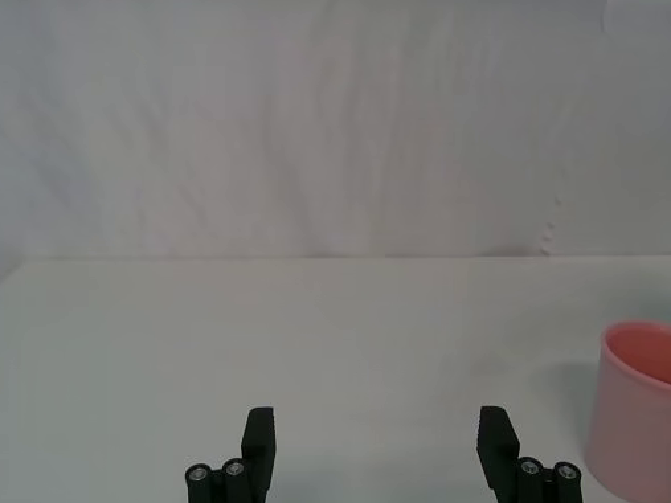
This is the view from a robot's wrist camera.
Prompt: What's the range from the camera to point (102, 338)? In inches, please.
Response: The camera is 18.0in from point (102, 338).

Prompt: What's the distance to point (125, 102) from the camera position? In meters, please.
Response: Estimated at 0.522m.

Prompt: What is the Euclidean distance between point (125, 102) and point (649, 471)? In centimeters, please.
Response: Roughly 52.8cm in a straight line.

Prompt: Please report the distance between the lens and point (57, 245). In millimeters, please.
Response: 588mm or so.

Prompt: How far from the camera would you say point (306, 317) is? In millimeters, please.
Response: Roughly 498mm from the viewpoint.

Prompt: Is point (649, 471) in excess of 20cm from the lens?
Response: yes

